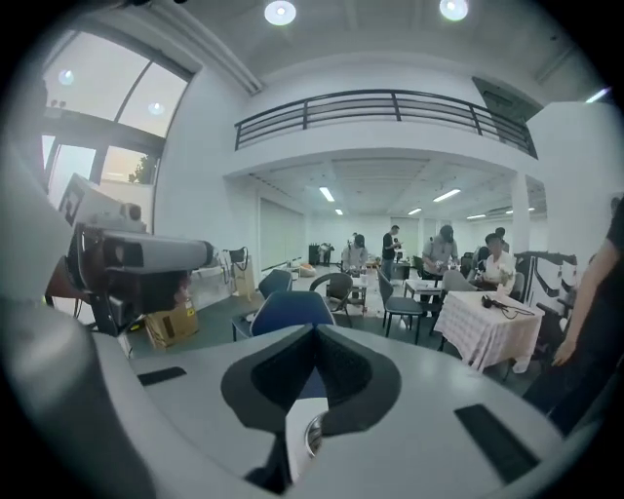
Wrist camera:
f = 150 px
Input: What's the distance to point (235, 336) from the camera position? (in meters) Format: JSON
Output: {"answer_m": 1.25}
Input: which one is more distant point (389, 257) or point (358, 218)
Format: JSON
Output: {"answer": "point (358, 218)"}
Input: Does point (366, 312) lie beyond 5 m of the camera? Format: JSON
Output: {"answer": false}
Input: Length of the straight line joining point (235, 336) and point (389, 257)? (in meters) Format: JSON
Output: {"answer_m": 3.96}
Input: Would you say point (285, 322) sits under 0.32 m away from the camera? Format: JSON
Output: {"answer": false}
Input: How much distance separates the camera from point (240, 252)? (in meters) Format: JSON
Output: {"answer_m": 2.44}
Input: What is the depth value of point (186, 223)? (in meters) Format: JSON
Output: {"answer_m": 2.13}
